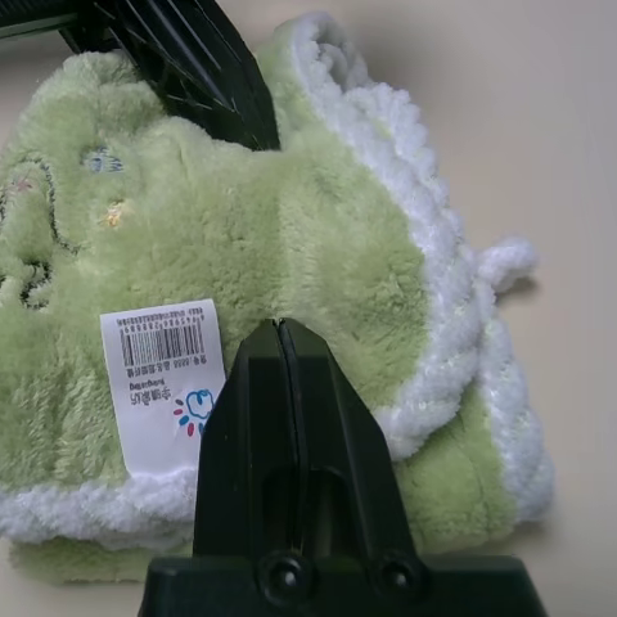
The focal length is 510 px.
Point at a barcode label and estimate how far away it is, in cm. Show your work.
Pixel: (161, 355)
Edge pixels: (156, 306), (179, 469)
Apparent size = sqrt((179 - 156)^2 + (469 - 306)^2) = 165 px
Real size: about 3.9 cm
Distance = focal length * real size / apparent size = 510 * 3.9 / 165 = 12.1 cm
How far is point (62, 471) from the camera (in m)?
0.111
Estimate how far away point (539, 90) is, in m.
0.151
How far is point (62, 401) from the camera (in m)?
0.114
